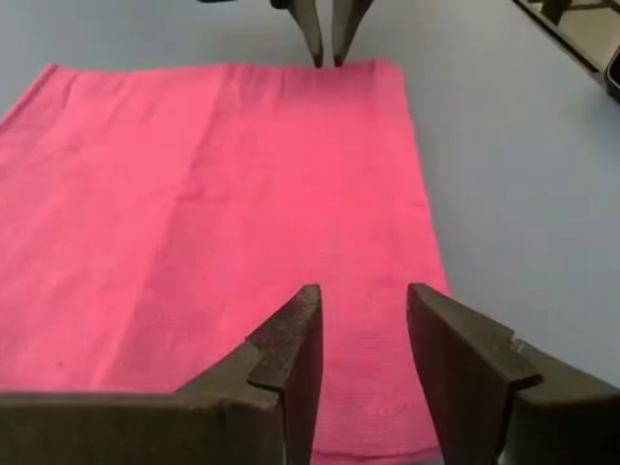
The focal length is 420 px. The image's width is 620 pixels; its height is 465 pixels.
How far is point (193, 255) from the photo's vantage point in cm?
17.9

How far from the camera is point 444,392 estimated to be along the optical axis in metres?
0.08

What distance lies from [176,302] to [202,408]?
13.6cm

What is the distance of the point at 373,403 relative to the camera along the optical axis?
0.438 feet

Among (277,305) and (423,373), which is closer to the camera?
(423,373)

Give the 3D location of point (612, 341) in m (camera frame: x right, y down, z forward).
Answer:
(0.110, 0.040, 0.146)

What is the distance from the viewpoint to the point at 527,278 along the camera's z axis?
16.6cm

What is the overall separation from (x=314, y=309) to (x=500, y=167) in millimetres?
167

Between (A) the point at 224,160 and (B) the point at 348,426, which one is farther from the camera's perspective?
(A) the point at 224,160

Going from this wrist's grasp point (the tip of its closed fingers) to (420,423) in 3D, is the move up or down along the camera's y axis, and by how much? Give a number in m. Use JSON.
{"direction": "down", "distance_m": 0.040}

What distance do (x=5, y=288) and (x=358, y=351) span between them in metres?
0.14

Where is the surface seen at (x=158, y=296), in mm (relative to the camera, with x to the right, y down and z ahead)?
(-60, 25, 166)

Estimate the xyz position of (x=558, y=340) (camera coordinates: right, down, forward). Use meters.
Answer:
(0.090, 0.039, 0.147)

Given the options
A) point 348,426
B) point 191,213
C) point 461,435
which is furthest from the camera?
point 191,213

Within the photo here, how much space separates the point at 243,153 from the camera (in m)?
0.23

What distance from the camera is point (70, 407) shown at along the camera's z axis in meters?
0.04

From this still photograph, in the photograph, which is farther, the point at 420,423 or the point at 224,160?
the point at 224,160

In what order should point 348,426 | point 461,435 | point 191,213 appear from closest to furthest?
point 461,435
point 348,426
point 191,213

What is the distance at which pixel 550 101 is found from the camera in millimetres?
255

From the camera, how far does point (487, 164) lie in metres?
0.21

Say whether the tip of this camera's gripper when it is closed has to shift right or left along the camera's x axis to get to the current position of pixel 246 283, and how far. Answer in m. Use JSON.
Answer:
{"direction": "left", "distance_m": 0.039}

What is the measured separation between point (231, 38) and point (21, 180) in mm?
187

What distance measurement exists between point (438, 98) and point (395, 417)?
0.20 metres

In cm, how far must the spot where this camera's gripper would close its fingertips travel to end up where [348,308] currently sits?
5.0

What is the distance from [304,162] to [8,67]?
24.2 centimetres

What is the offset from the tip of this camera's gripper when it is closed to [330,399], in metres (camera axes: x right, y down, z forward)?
(-0.007, 0.034, 0.026)

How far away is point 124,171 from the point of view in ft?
0.72
